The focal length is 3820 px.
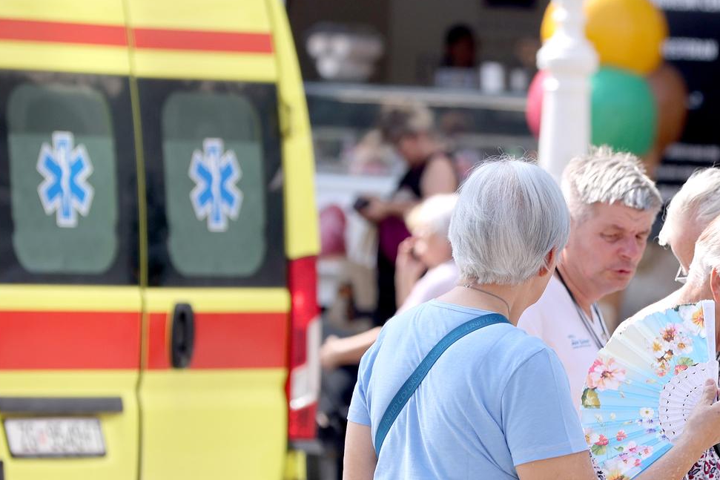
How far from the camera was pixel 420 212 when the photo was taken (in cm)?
1445

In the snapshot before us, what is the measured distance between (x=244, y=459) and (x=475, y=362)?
5.88 metres

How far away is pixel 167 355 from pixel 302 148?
3.53 feet

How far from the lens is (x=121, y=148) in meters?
11.7

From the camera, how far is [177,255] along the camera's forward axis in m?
11.8

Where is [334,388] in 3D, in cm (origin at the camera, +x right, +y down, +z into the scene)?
(-11, 64, 1659)

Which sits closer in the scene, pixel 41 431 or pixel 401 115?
pixel 41 431

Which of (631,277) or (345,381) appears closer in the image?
(631,277)

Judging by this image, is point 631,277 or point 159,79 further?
point 159,79

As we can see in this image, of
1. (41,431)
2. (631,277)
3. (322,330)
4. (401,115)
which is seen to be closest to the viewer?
(631,277)

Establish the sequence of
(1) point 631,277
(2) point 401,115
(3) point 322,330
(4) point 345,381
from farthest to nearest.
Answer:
(2) point 401,115 > (3) point 322,330 > (4) point 345,381 > (1) point 631,277

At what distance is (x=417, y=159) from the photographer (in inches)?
837

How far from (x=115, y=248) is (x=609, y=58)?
1163 centimetres

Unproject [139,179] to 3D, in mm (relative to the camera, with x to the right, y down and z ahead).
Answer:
(-679, -185, 11740)

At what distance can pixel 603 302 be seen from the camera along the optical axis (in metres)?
22.7

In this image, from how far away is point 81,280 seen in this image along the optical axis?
11.4 meters

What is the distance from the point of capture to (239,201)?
1221cm

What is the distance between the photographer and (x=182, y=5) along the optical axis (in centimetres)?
1188

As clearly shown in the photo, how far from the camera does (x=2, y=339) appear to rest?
430 inches

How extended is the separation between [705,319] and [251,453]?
5.50m

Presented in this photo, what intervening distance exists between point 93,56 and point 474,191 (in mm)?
5412

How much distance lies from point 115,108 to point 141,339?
28.6 inches

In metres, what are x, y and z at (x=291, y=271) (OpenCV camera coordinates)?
(-0.22, 0.10, 12.27)
